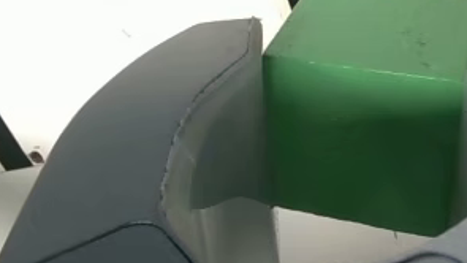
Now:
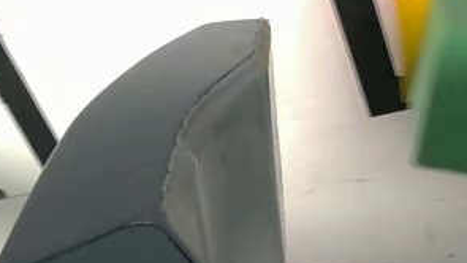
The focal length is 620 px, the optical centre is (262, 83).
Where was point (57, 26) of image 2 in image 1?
out of view
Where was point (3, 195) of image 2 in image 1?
out of view
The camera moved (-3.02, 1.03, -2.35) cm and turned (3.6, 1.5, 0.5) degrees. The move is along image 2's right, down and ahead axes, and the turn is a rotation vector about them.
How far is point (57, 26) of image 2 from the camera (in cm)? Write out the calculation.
In image 1: out of view, so can't triangulate
Depth ≈ 30.9 cm
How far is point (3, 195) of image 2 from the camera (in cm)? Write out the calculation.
In image 1: out of view, so can't triangulate
Depth ≈ 37.1 cm
